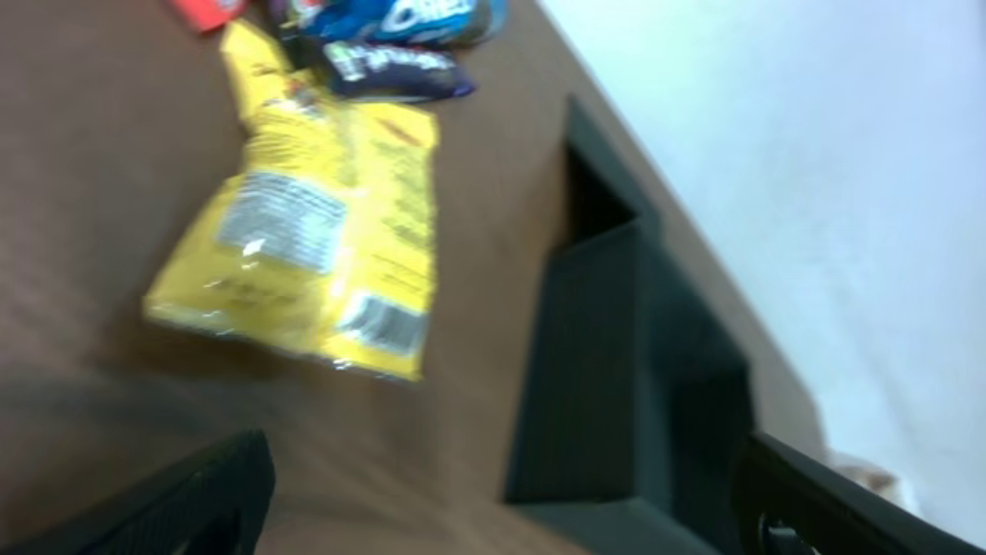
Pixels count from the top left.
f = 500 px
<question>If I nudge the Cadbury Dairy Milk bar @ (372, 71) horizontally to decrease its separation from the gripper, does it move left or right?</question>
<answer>right</answer>
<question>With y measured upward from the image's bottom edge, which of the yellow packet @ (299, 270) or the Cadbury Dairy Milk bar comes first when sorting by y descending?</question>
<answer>the Cadbury Dairy Milk bar</answer>
